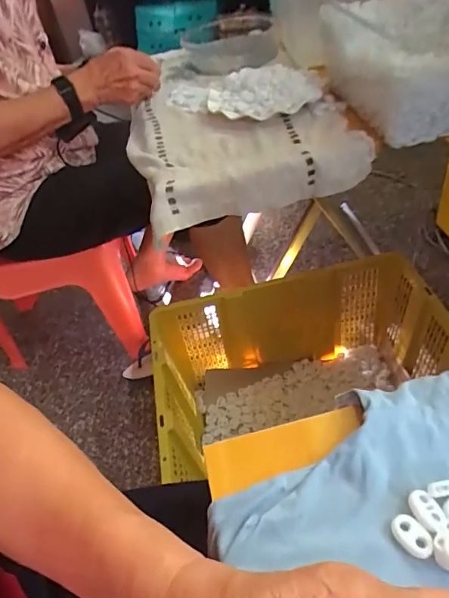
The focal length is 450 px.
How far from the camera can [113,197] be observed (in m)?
0.98

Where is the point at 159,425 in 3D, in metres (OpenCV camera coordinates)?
(-0.093, 0.183, 0.650)

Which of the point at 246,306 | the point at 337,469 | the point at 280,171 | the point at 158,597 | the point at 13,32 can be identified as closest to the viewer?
the point at 158,597

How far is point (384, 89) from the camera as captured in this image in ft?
2.15

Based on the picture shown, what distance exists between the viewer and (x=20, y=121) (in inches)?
28.67

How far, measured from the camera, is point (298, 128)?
68.8 cm

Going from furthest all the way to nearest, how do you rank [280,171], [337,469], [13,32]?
[13,32]
[280,171]
[337,469]

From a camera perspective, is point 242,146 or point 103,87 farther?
point 103,87

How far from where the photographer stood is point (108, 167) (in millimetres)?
940

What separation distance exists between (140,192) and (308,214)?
35.3 cm

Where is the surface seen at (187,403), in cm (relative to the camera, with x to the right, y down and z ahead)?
(-6.7, 19.2, 82.6)

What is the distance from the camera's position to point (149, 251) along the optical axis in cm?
110.1

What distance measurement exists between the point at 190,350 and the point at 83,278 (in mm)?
253

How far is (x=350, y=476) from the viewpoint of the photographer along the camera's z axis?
0.879ft

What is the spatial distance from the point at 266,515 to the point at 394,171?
1.32 metres

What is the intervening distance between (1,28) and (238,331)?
667mm

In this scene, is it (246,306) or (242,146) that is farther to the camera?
(246,306)

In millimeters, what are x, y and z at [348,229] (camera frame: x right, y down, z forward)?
(281, -158, 1017)

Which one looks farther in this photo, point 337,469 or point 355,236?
point 355,236

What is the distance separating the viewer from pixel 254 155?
633 millimetres

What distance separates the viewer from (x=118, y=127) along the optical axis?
92.0 centimetres

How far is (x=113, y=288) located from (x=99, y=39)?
199.1 cm

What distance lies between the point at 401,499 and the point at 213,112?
0.66 m
